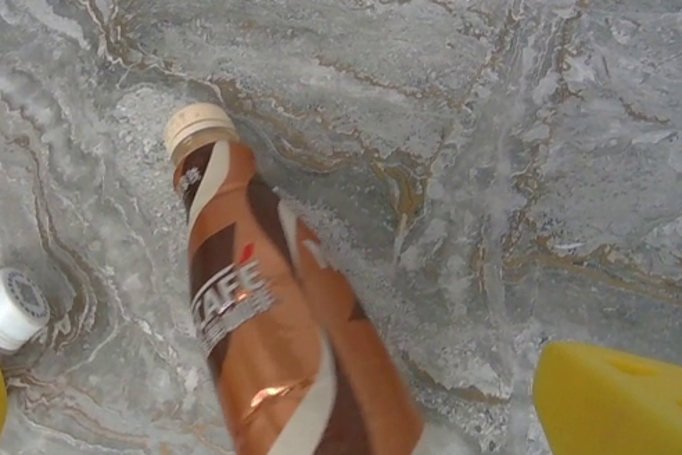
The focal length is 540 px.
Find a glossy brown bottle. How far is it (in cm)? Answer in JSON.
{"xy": [276, 350], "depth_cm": 16.2}
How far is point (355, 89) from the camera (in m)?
0.26
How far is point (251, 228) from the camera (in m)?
0.19
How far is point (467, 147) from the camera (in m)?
0.23
